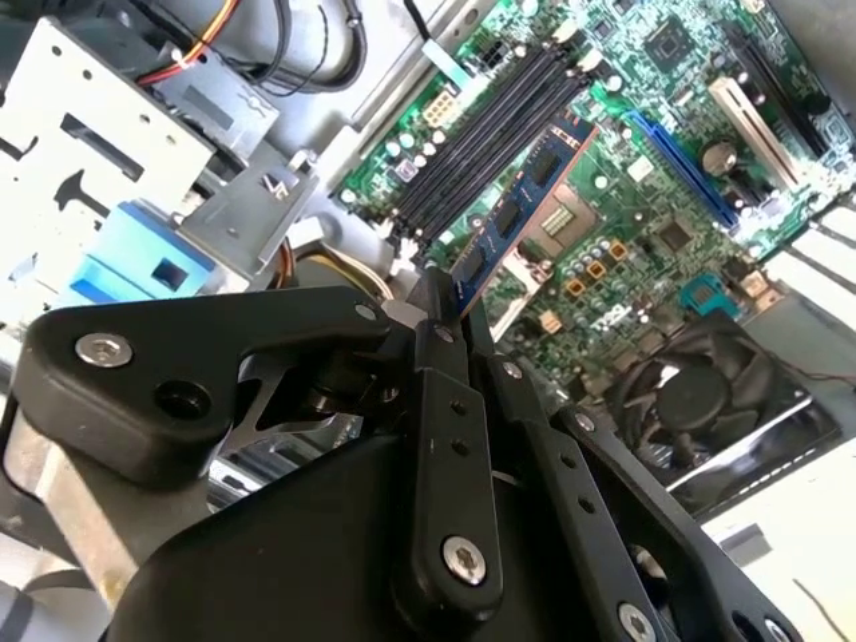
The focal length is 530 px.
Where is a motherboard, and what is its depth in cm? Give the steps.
Position in the image: (720, 147)
Endpoints: (472, 36), (775, 298)
Span in the image = sqrt((775 - 472)^2 + (298 - 36)^2) = 401 px
True span: about 25.2 cm
Distance from the camera = focal length * true span / span in the image = 530 * 25.2 / 401 = 33.3 cm
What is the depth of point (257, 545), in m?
0.061
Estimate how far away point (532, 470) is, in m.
0.089
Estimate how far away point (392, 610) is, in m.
0.062
